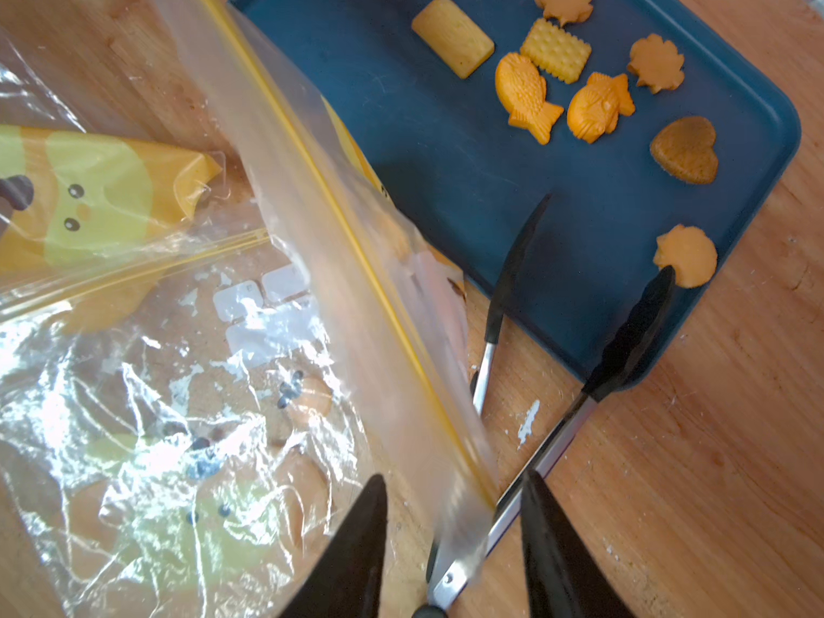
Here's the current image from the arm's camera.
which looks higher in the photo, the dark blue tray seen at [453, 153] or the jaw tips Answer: the dark blue tray seen at [453, 153]
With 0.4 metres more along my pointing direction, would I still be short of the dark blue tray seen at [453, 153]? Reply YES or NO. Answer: NO
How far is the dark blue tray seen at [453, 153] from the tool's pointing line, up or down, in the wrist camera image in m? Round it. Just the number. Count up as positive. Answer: 0.05
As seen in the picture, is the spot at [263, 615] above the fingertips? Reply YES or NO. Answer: NO
